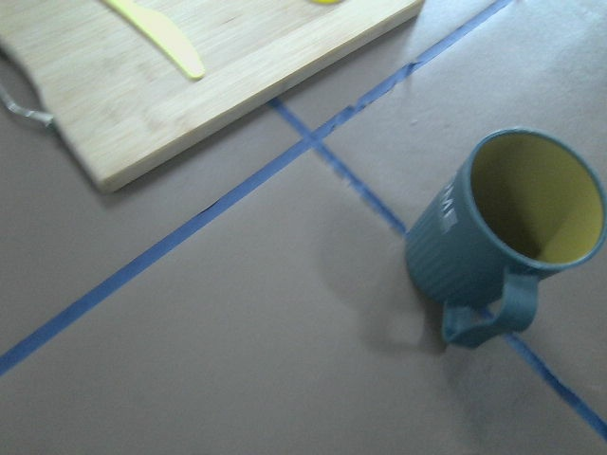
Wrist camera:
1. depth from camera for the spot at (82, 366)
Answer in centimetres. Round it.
Looks like 25cm.
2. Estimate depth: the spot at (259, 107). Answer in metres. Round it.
Somewhere near 0.38m.
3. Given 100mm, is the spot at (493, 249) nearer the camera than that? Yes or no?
no
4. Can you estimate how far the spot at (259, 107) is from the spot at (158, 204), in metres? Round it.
I'd say 0.13m.
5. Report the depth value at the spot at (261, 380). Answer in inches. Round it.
Depth: 10in.
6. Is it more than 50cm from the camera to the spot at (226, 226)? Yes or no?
no
